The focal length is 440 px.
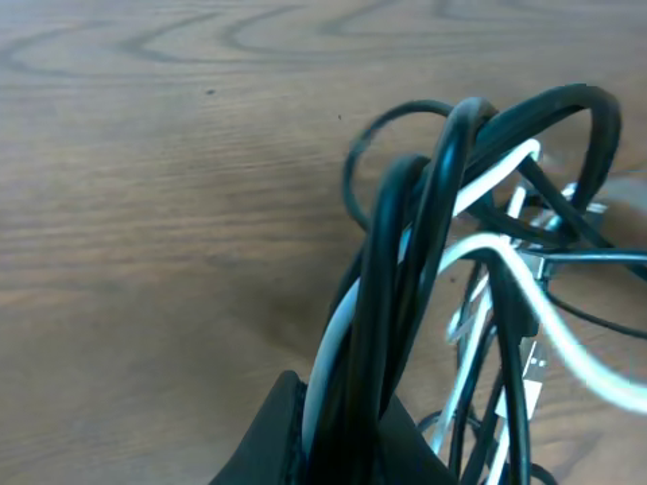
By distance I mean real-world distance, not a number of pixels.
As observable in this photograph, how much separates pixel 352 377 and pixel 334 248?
0.269 meters

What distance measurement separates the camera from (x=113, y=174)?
0.350 metres

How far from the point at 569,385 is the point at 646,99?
342mm

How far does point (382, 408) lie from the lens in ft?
0.238

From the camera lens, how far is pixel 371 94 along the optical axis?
1.373ft

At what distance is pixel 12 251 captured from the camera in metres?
0.314

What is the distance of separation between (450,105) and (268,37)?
0.194 metres

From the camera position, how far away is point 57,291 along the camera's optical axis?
0.999 feet

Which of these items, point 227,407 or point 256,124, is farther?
point 256,124

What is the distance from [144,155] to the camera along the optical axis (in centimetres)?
36.1

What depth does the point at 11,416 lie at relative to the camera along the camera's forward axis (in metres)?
0.267

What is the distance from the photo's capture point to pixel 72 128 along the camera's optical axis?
14.43 inches

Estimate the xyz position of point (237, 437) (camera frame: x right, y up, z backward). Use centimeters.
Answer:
(-5.4, -12.2, -27.4)

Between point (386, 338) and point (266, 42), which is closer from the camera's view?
point (386, 338)

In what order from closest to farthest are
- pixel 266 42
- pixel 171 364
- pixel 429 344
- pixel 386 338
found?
pixel 386 338
pixel 171 364
pixel 429 344
pixel 266 42

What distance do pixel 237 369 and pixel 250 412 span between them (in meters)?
0.029

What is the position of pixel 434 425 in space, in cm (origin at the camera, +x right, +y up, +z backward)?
(7.3, -12.0, -28.4)
